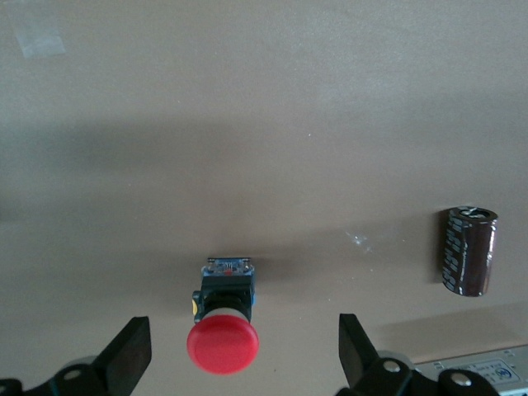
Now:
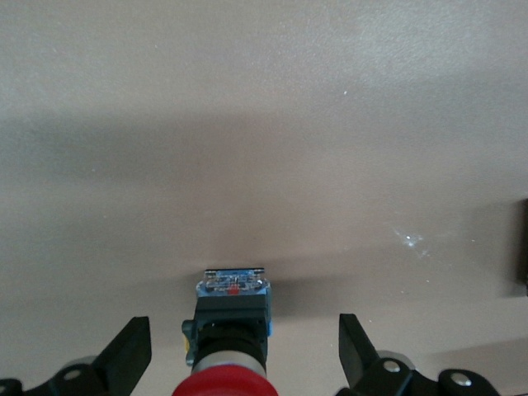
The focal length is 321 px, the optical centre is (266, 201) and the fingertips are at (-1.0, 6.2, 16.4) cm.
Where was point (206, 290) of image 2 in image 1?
[208, 272]
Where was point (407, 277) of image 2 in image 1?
[356, 267]
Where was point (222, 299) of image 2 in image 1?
[220, 277]
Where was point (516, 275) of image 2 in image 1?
[436, 267]
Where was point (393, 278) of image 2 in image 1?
[346, 267]
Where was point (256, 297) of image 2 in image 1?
[244, 277]
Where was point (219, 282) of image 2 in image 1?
[218, 267]
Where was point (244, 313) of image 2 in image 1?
[236, 286]
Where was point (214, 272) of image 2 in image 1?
[214, 260]
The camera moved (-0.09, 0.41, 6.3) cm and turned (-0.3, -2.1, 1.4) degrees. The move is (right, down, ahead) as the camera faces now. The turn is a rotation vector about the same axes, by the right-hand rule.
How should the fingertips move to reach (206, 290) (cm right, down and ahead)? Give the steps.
In image 1: (208, 272)
Lens distortion: small
With the camera's turn undone = (208, 272) rotated by (0.3, 2.1, -1.4) degrees = (222, 271)
Shift in y = 271 - 290 = -19 px
Pixels from centre = 271 - 201 = 70 px
Depth = (focal length × move down - pixels from centre × move ahead) / shift = (321 × 0.41 - 70 × 6.3) / (-19) = (131.61 - 441) / (-19) = -309.39 / (-19) = 16.3 cm
Right of the camera = (x - centre x) × depth / focal length = (206 - 266) × 16.3 / 321 = -3.0 cm
Down from the camera = (y - centre y) × depth / focal length = (290 - 201) × 16.3 / 321 = 4.5 cm
From the fingertips = (right, down, depth) - fingertips = (-3.0, 4.5, 16.3) - (-1.0, 6.2, 16.4) = (-2.0, -1.7, -0.1) cm
Between the fingers? maybe
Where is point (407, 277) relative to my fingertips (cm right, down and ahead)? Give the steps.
In image 1: (356, 267)
Lens distortion: small
With the camera's turn undone = (356, 267) rotated by (0.3, 2.1, -1.4) degrees = (370, 264)
Shift in x = 370 - 407 = -37 px
Pixels from centre = 370 - 266 = 104 px
Depth = (focal length × move right - pixels from centre × move ahead) / shift = (321 × (-0.09) - 104 × 6.3) / (-37) = (-28.89 - 655.2) / (-37) = -684.09 / (-37) = 18.5 cm
Right of the camera = (x - centre x) × depth / focal length = (407 - 266) × 18.5 / 321 = 8.1 cm
Down from the camera = (y - centre y) × depth / focal length = (277 - 201) × 18.5 / 321 = 4.4 cm
From the fingertips = (right, down, depth) - fingertips = (8.1, 4.4, 18.5) - (-1.0, 6.2, 16.4) = (9.1, -1.8, 2.1) cm
Between the fingers? no
